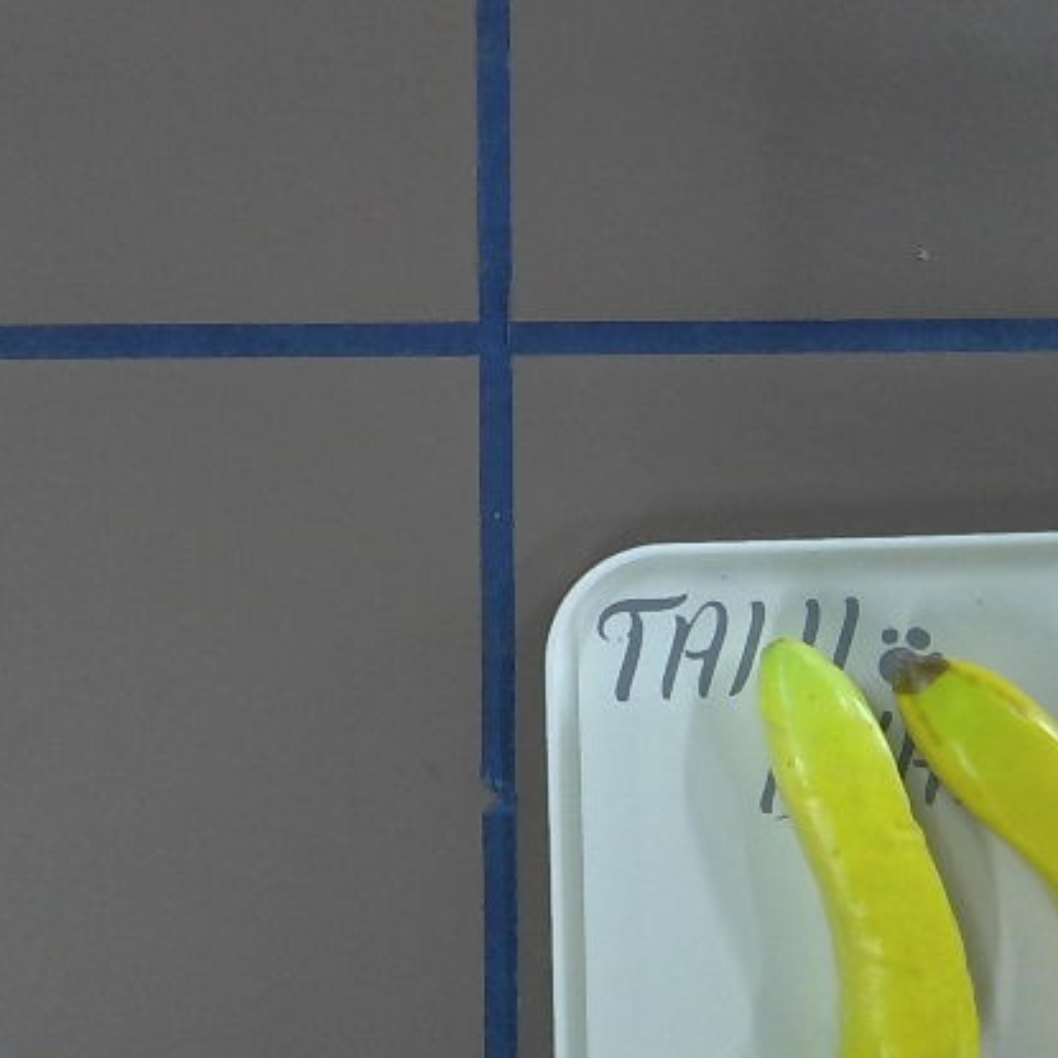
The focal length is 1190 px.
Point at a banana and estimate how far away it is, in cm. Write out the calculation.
Location: (898, 942)
Edge pixels: (808, 863), (925, 836)
Size in pixels = √((925 − 808)² + (863 − 836)²) = 120 px
Actual size ≈ 3.2 cm
Depth = focal length × actual size ÷ size in pixels = 1190 × 3.2 ÷ 120 = 31.7 cm
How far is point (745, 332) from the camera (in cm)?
35.1
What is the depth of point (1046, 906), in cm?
36.1
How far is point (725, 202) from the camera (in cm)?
34.9
